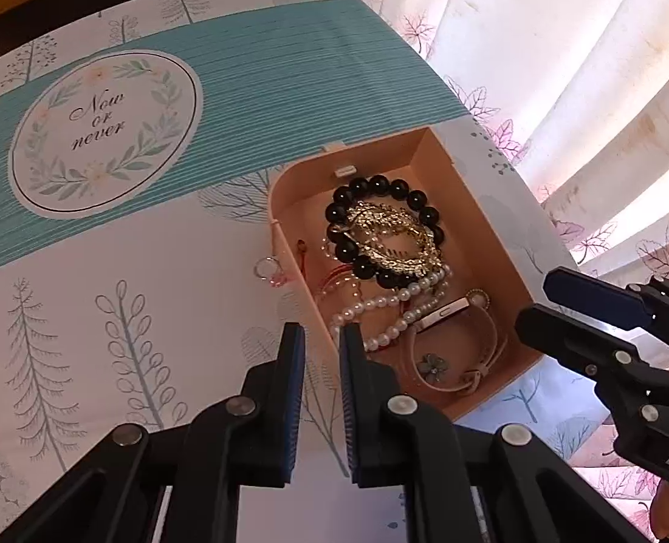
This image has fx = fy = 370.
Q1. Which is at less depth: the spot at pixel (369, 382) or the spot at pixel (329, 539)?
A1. The spot at pixel (369, 382).

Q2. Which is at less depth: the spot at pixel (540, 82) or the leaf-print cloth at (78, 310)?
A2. The leaf-print cloth at (78, 310).

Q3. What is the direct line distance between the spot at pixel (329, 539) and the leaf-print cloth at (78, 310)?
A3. Approximately 8.8 inches.

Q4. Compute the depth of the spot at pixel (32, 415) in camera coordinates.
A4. Approximately 7.1 inches.

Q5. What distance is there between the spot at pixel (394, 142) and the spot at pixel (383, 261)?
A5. Approximately 3.4 inches.

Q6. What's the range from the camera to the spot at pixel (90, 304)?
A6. Approximately 8.5 inches.

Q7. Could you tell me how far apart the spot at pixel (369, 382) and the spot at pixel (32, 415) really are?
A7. Approximately 9.6 inches.

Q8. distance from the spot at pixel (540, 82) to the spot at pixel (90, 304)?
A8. Approximately 20.3 inches.

